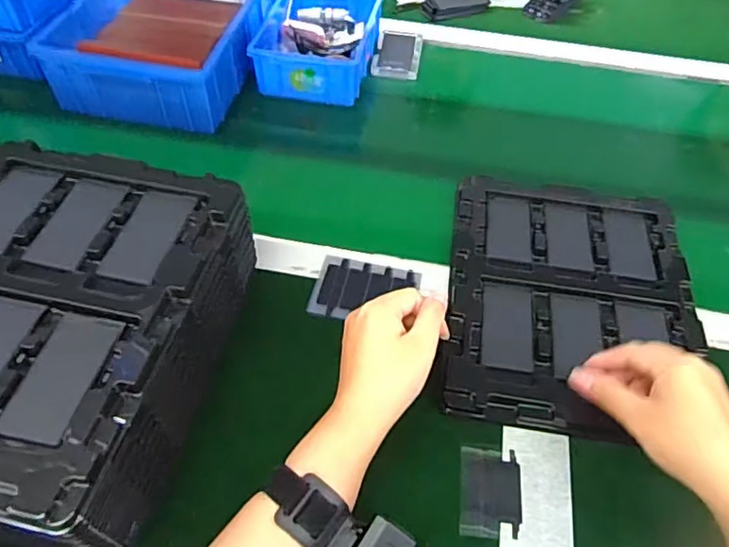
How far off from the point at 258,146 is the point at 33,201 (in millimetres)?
334

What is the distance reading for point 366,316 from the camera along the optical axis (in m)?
0.404

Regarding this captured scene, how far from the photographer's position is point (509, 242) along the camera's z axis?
56.2 centimetres

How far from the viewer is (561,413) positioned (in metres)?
0.456

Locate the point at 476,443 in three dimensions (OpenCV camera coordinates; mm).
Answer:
(87, 132, 444)

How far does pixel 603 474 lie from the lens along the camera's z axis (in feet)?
1.405

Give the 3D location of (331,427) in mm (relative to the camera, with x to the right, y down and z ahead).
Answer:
(-22, 102, 382)

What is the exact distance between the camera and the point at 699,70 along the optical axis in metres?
0.801

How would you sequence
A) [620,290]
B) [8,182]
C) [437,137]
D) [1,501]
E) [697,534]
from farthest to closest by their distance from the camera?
[437,137]
[620,290]
[8,182]
[697,534]
[1,501]

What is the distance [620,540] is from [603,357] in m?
0.127

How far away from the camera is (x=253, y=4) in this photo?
2.378 ft

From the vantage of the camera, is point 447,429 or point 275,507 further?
point 447,429

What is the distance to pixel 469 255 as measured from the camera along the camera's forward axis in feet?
1.799

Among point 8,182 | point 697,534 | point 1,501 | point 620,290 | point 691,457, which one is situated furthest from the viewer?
point 620,290

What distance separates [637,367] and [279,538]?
0.850 ft

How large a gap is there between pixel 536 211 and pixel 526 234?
36 mm

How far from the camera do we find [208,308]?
0.445m

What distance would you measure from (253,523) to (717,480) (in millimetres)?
275

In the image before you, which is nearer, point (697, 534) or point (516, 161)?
point (697, 534)

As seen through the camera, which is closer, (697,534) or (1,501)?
(1,501)

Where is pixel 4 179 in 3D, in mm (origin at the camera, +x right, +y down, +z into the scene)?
(-291, -76, 470)

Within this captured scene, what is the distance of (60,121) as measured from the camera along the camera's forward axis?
2.426ft

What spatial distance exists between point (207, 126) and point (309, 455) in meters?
0.431
